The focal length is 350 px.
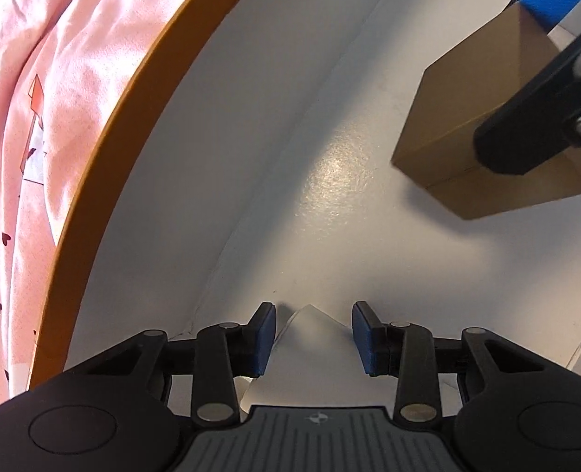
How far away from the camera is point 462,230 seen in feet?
0.48

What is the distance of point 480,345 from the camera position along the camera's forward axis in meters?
0.08

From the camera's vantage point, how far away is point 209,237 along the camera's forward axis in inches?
6.10

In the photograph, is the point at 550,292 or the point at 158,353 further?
the point at 550,292

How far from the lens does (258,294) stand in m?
0.17

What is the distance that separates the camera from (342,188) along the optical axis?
158 millimetres

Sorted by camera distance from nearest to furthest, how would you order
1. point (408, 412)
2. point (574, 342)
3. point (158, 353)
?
point (408, 412)
point (158, 353)
point (574, 342)

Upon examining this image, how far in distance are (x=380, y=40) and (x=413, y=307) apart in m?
0.13

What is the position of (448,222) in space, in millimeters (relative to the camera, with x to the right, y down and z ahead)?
(72, -6, 147)

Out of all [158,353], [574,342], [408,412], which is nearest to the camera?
[408,412]

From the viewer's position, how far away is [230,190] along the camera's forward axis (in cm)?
14.8

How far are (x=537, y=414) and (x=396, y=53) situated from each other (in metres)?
0.16

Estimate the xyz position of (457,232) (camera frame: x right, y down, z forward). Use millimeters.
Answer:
(77, -1, 146)

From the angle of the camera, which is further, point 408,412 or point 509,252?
point 509,252

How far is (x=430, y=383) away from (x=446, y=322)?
9.1 centimetres

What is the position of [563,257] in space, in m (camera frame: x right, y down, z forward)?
(0.134, 0.012, 0.132)

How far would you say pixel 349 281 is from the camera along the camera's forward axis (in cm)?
15.7

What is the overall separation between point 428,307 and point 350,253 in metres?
0.04

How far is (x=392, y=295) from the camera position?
153mm

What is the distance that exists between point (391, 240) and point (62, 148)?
0.640 feet

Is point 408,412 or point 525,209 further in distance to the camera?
point 525,209

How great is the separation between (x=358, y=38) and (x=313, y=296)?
0.13 m

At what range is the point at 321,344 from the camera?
15.4 cm
